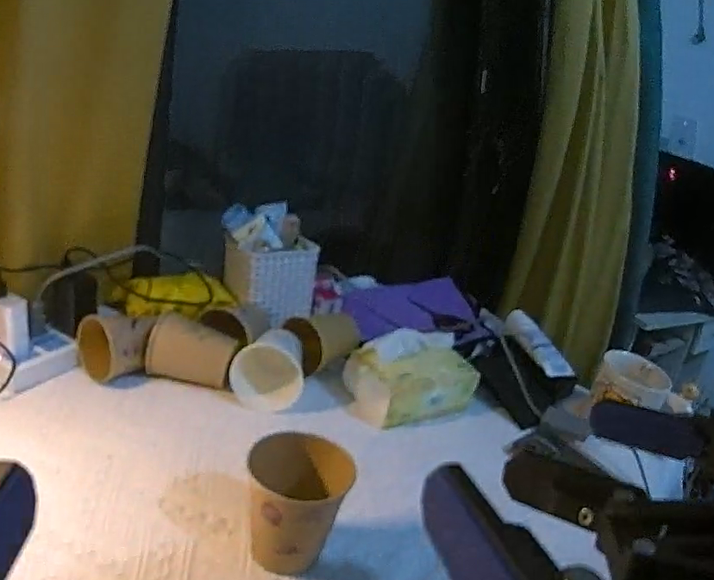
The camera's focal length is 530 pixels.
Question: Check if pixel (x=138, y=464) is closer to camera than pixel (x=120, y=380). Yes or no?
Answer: Yes.

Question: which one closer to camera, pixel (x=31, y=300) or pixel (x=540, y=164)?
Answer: Pixel (x=31, y=300).

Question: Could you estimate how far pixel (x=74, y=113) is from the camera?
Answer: Roughly 47.6 centimetres.

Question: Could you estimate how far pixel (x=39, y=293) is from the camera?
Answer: Roughly 50.5 centimetres.

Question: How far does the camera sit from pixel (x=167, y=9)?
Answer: Roughly 48.5 centimetres.

